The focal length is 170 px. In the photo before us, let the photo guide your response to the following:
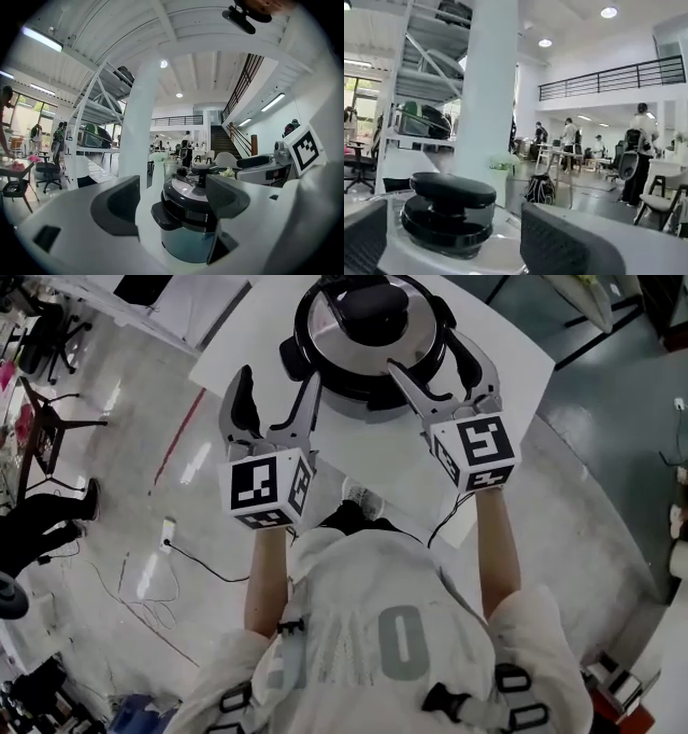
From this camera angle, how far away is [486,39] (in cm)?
88.1

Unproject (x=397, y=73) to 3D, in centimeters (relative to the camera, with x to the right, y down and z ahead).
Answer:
(-72.6, -41.1, 85.0)

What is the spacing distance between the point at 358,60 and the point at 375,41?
1027 mm

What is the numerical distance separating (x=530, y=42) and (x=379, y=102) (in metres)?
5.715

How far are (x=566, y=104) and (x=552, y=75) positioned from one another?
150.9 cm

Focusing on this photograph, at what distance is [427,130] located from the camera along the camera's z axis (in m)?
0.972

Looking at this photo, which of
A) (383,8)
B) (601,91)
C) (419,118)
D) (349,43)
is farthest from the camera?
(601,91)

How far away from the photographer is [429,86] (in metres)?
1.201

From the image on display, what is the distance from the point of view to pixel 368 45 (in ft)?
8.691

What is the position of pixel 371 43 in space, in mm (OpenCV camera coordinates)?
(-3163, -2229, 2601)

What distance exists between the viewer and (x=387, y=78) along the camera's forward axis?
357.5 cm

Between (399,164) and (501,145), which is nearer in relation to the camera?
(501,145)

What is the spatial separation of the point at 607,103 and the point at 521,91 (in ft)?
9.983

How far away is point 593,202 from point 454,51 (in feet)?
9.662

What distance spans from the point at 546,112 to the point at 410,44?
6.575 m

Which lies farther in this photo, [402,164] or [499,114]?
[402,164]

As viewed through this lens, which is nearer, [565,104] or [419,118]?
[419,118]

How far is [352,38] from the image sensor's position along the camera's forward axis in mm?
2225

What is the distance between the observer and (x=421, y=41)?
1176 millimetres

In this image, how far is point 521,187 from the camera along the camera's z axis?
309.8cm

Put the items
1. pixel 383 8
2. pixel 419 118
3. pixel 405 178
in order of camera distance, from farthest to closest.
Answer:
1. pixel 383 8
2. pixel 405 178
3. pixel 419 118

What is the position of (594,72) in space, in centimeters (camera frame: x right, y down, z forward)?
(289.6, -218.4, 601.6)

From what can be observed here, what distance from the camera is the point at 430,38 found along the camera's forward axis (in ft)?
3.796
